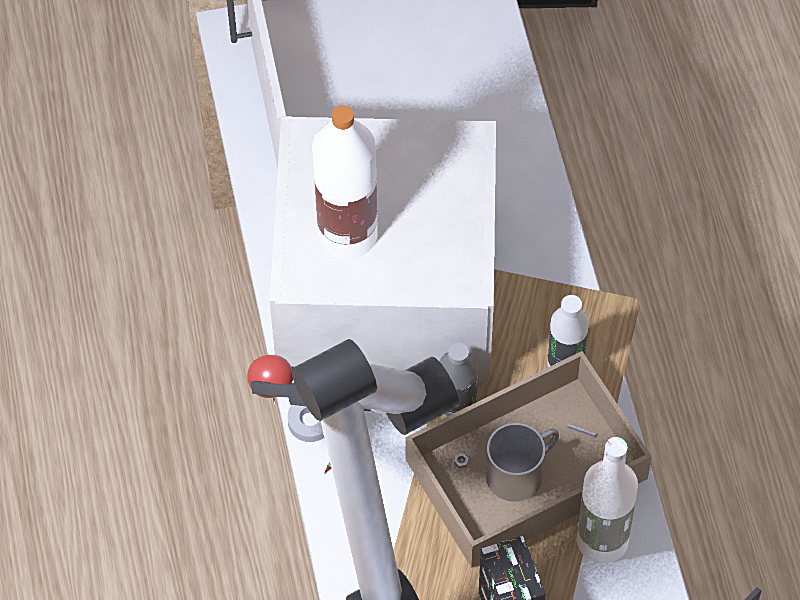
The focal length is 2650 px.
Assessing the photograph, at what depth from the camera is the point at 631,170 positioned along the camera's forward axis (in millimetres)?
4918

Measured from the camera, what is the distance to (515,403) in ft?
12.991

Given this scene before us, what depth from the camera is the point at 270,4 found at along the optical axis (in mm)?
4360

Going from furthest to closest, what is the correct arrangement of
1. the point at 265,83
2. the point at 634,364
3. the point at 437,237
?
the point at 634,364 → the point at 265,83 → the point at 437,237

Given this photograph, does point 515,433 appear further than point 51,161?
No

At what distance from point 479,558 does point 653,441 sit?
87.3 cm

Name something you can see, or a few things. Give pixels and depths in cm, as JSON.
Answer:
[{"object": "bottle", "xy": [607, 505], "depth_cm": 369.1}]

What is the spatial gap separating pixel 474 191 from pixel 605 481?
50.8 centimetres

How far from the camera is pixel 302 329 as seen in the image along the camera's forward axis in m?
3.880

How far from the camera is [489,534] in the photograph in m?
3.796

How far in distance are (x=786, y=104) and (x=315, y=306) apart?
58.88 inches

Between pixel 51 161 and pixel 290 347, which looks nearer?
pixel 290 347

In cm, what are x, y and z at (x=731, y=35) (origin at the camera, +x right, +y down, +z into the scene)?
(63.5, -50.7, 507.0)

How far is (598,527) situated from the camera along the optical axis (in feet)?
12.319

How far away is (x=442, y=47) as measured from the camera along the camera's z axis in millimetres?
4315

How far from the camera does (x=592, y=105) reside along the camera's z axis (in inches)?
196.51

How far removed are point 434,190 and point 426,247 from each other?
99mm

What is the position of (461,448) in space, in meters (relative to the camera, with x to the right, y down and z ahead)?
(0.092, 0.221, 3.946)
